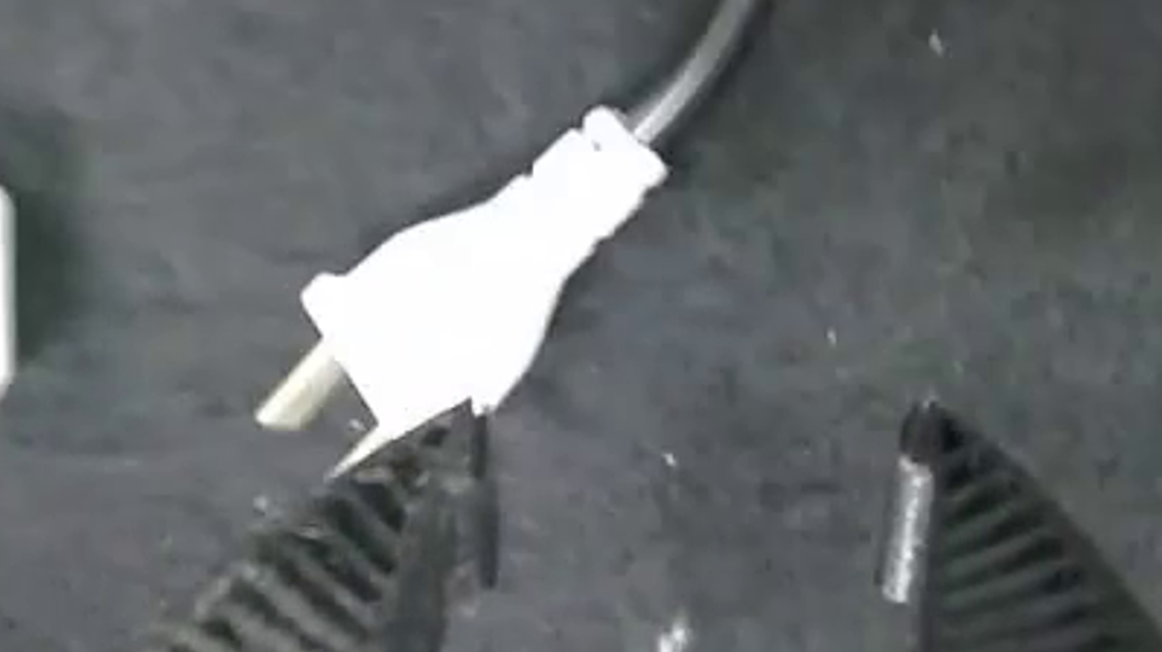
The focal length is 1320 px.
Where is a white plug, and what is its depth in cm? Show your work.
Location: (435, 321)
Endpoints: (421, 224), (515, 382)
Apparent size = sqrt((515 - 421)^2 + (382 - 224)^2) = 184 px
Physical size ≈ 2.0 cm
Distance from the camera = focal length * physical size / apparent size = 1320 * 2.0 / 184 = 14.3 cm
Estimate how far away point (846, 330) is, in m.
0.149
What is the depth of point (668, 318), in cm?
15.0
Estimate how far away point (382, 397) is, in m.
0.145
